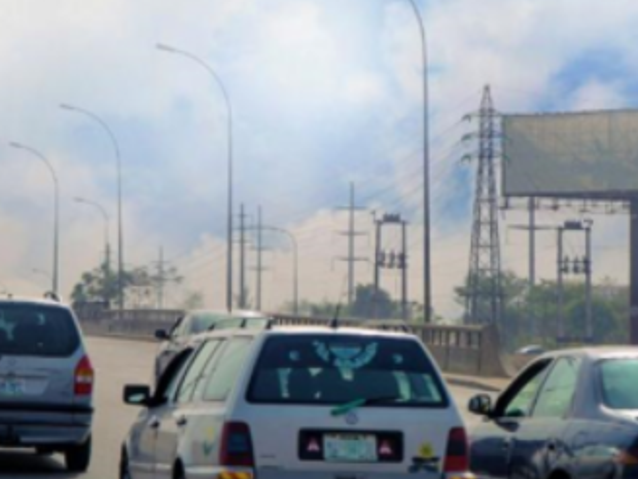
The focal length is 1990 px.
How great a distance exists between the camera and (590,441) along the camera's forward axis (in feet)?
40.2

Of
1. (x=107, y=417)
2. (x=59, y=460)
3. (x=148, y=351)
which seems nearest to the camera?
(x=59, y=460)

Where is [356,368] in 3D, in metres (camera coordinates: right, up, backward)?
(0.24, -0.81, -12.38)

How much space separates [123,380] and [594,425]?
31.6 meters

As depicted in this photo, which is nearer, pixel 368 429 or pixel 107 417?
pixel 368 429

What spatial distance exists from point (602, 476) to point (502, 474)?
6.19 feet

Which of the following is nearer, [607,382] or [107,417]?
[607,382]

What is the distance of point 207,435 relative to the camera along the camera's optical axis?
1224 cm

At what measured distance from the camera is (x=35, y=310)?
68.9 feet

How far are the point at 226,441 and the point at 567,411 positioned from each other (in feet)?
7.82

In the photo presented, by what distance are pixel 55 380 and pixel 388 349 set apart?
346 inches

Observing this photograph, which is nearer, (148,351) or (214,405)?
(214,405)

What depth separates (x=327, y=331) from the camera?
40.9ft

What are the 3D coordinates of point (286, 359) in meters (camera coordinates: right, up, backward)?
(-0.20, -0.74, -12.27)

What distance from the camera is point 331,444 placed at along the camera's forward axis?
474 inches

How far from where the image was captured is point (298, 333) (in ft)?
40.7

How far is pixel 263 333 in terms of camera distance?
12323 millimetres

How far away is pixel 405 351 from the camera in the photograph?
1256cm

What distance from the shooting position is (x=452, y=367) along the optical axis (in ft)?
176

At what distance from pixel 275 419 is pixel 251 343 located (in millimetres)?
652

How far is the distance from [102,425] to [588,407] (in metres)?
16.4

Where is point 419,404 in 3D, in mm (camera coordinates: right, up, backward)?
(622, -1022, -12333)

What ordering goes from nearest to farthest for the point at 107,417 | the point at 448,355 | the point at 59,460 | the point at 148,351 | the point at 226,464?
the point at 226,464
the point at 59,460
the point at 107,417
the point at 448,355
the point at 148,351
